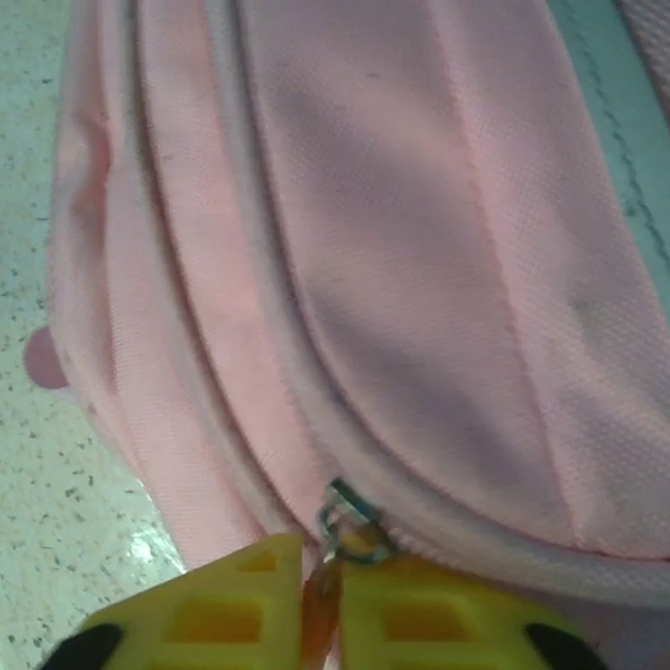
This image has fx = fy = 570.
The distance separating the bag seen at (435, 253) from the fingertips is 2.1 in.
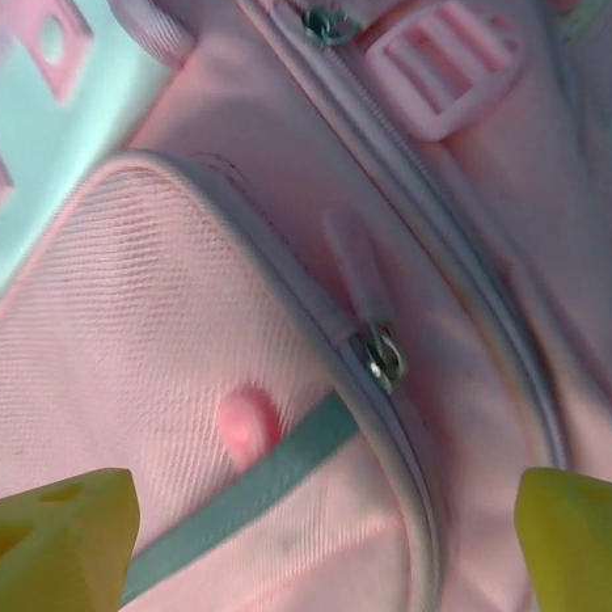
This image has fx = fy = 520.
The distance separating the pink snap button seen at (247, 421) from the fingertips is 1.3 in.
